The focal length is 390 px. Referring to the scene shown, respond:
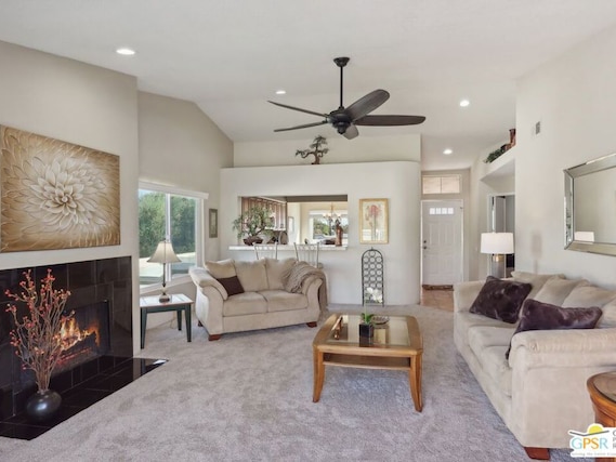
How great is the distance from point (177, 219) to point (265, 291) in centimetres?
176

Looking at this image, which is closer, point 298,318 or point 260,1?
point 260,1

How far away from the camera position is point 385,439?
244 centimetres

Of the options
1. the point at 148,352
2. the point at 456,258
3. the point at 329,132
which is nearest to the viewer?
the point at 148,352

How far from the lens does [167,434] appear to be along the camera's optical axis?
256cm

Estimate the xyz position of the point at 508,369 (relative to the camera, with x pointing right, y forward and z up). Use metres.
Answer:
(1.26, 2.41, -0.87)

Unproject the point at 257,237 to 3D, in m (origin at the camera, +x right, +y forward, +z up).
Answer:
(-0.88, 6.86, -0.11)

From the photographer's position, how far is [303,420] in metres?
2.71

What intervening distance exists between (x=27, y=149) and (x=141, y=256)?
226 centimetres

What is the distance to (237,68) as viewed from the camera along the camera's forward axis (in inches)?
157

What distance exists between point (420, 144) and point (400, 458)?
5697 mm

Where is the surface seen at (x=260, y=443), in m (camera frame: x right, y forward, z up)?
(-0.29, 2.44, -1.31)

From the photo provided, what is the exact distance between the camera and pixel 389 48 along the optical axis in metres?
3.44

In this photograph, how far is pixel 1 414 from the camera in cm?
284

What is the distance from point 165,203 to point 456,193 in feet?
20.0

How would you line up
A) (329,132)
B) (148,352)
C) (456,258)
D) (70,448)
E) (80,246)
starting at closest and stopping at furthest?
(70,448), (80,246), (148,352), (329,132), (456,258)

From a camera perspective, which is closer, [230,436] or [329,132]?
[230,436]

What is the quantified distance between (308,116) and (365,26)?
3.44 meters

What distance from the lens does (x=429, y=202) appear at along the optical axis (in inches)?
341

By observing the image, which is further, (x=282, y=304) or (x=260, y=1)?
(x=282, y=304)

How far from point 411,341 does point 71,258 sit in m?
2.97

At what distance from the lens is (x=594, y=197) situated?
3201 mm

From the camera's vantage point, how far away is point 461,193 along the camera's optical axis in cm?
853
